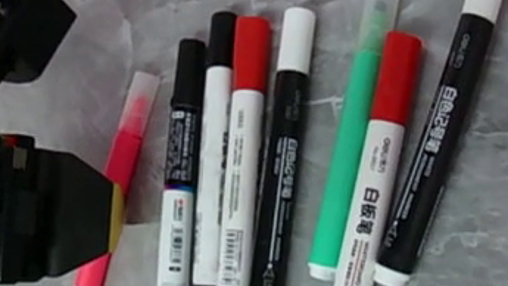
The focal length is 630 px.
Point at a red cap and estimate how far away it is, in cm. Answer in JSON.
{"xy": [401, 46], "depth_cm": 25.8}
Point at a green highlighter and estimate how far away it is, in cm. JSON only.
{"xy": [380, 15], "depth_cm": 27.2}
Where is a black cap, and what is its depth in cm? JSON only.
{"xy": [220, 49], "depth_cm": 31.6}
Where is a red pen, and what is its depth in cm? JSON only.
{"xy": [139, 102], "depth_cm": 35.8}
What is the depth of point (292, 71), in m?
0.288
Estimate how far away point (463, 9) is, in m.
0.250
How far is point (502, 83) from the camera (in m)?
0.244
